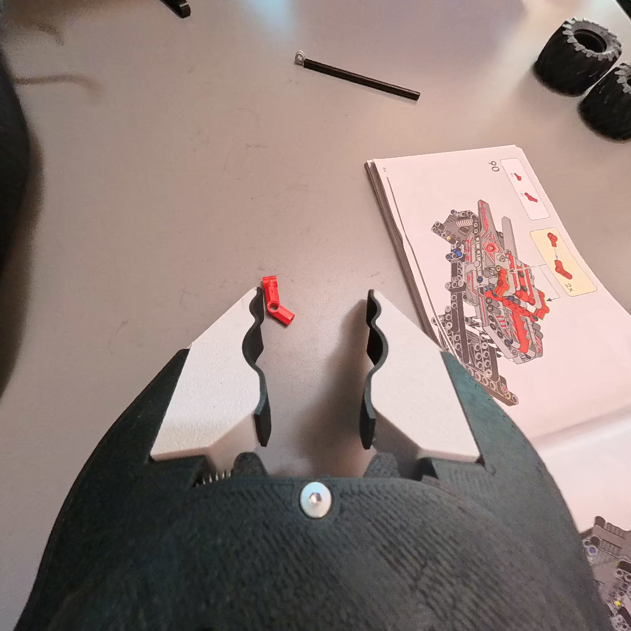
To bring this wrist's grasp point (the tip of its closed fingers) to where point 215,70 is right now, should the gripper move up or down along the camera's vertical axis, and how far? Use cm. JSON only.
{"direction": "up", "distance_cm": 17.0}

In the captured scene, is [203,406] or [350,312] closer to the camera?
[203,406]

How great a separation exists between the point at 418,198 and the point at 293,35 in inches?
7.08

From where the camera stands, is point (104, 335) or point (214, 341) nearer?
point (214, 341)

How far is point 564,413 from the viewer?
0.467 feet

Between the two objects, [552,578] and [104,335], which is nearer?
[552,578]

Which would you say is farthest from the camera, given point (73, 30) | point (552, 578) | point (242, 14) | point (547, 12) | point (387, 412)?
point (547, 12)

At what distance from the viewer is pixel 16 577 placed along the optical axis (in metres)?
0.108

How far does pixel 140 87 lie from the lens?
0.614 feet

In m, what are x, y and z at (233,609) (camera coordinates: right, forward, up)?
(-0.012, 0.038, -0.042)

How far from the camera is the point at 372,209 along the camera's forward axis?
17.9cm

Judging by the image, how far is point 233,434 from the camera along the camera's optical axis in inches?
2.59

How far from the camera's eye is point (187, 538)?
0.045 meters

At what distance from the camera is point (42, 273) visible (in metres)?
0.144

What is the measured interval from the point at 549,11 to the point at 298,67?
0.281 meters

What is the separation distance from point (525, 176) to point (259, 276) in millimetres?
213

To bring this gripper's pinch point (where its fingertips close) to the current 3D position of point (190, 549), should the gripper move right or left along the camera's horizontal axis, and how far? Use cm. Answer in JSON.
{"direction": "left", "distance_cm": 2.1}

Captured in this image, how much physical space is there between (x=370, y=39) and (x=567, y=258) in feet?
0.789

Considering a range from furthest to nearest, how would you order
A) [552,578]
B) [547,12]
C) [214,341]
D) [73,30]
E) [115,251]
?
[547,12]
[73,30]
[115,251]
[214,341]
[552,578]

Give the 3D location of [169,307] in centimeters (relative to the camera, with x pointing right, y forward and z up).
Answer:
(-8.1, 14.6, 0.4)

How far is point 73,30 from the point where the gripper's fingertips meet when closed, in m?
0.269

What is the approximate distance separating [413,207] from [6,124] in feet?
0.833

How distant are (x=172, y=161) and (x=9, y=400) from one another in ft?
0.516

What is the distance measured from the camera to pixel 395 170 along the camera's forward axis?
18.7 centimetres

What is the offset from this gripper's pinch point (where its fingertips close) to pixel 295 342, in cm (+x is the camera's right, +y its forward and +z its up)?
(-1.1, -0.4, -3.0)

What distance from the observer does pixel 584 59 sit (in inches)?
8.39

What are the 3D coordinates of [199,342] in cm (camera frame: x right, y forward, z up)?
(-4.1, 9.4, -1.0)
